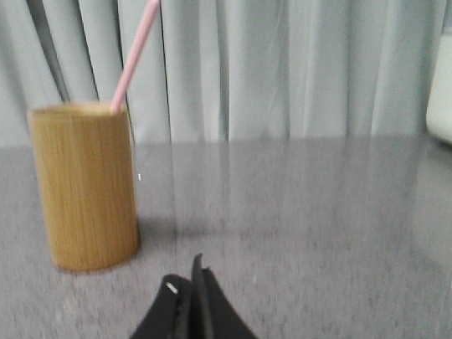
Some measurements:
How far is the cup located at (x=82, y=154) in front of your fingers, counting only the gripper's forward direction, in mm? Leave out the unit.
214
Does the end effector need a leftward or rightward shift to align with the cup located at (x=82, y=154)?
left
